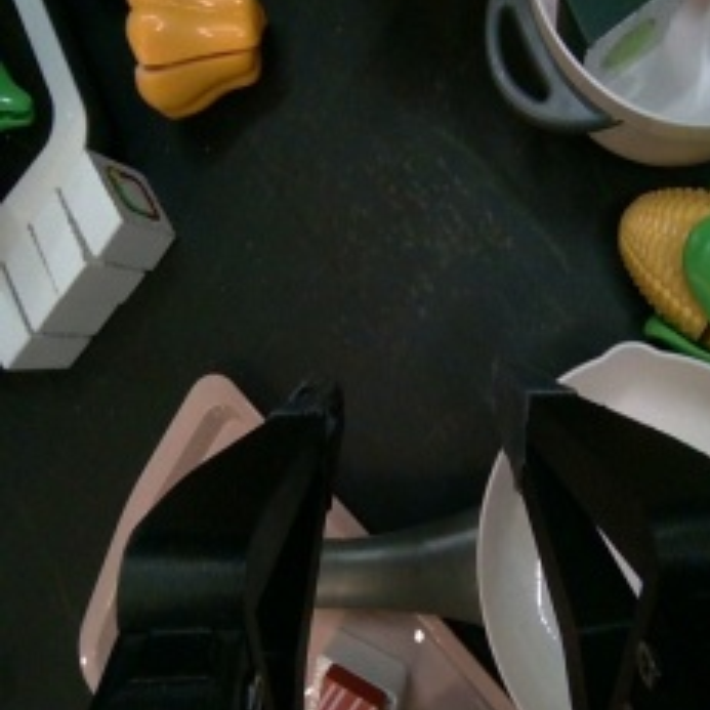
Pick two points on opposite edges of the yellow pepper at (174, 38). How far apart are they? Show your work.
Real size ~ 6.2 cm
Opposite edges: (127, 38), (259, 38)
Size in pixels = 259 - 127 = 132 px
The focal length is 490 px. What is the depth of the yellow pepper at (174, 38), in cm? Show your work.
Depth = focal length * real size / size in pixels = 490 * 6.2 / 132 = 23.0 cm
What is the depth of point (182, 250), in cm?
26.4
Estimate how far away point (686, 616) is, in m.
0.070
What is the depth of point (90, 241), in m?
0.241
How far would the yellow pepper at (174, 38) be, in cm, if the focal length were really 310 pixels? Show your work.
Depth = focal length * real size / size in pixels = 310 * 6.2 / 132 = 14.6 cm
